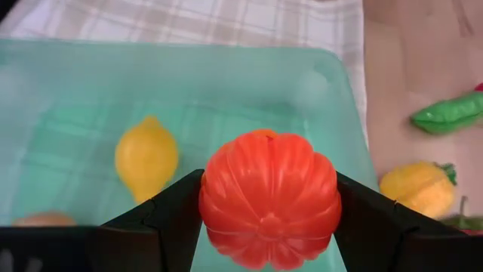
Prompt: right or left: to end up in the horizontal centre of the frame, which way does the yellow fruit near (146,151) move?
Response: Right

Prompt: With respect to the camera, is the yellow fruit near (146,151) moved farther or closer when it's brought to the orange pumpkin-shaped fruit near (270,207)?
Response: Closer

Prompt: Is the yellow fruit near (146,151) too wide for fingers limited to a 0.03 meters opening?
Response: Yes

